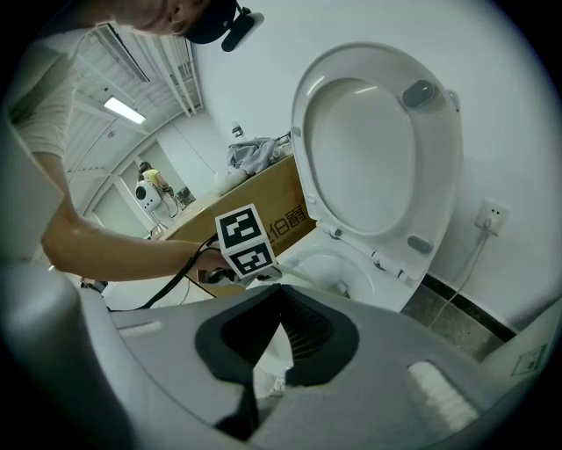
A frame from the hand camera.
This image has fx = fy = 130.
Along the camera's viewing axis, the toilet bowl at pixel <329, 264> is 0.43m out.
The surface at <194, 186> lies at a distance from the toilet bowl at pixel <329, 264> of about 3.65m.
The range from the camera to the surface at <233, 227> is 0.18m.
Measured point to point, the surface at <199, 129> and the surface at <313, 248> are 3.75m apart.
The photo places the surface at <217, 131> at a depth of 2.68m.
